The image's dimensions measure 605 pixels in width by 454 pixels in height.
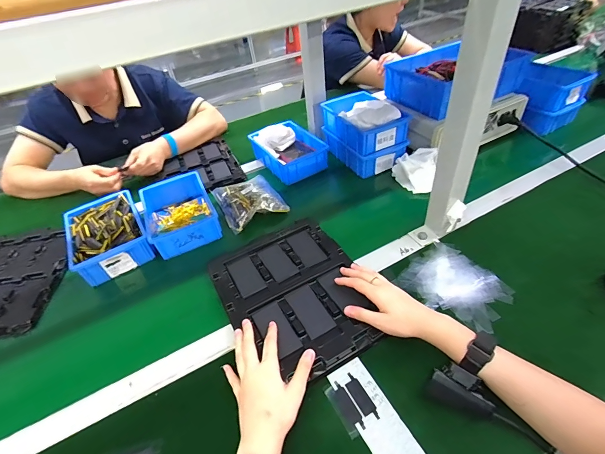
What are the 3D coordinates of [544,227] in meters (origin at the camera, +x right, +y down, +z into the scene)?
(0.718, 0.001, 0.955)

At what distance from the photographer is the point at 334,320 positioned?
0.481 metres

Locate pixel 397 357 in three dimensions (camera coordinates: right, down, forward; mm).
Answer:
(131, 179, 443)

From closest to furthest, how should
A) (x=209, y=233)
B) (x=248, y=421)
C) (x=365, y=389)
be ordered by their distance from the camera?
(x=248, y=421), (x=365, y=389), (x=209, y=233)

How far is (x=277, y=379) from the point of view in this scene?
1.310 feet

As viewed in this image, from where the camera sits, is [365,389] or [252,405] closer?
[252,405]

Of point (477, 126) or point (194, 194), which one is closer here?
point (477, 126)

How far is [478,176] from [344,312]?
106.4 centimetres

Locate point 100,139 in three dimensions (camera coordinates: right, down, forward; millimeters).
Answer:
(-608, -262, 967)

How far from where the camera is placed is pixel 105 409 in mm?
437

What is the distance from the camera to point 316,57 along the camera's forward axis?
0.769 metres

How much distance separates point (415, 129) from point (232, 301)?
0.638m

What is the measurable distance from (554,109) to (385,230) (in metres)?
0.909

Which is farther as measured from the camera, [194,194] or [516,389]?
[194,194]

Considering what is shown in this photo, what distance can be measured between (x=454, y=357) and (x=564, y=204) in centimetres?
71.9

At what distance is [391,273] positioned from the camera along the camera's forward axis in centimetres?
56.7

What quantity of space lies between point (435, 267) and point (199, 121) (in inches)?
31.00

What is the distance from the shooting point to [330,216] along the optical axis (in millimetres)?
956

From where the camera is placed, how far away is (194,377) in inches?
22.10

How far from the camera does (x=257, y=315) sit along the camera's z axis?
500mm

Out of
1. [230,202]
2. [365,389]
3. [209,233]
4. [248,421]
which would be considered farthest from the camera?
[230,202]

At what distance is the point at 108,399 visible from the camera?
44.9 centimetres

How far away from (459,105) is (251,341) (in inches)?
17.01
